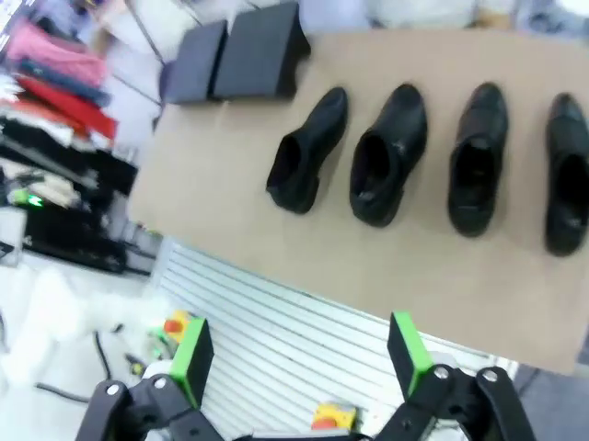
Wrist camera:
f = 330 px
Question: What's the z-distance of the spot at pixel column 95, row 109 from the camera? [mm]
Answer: The spot at pixel column 95, row 109 sits about 1632 mm away.

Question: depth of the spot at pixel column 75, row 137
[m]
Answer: I'd say 1.628 m.

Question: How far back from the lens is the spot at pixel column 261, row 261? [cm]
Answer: I'd say 66.2 cm.

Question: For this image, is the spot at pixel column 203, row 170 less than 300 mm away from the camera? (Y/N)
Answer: N

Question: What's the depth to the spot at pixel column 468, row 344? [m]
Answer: 0.427 m, roughly.

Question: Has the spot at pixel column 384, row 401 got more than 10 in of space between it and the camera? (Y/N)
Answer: Y

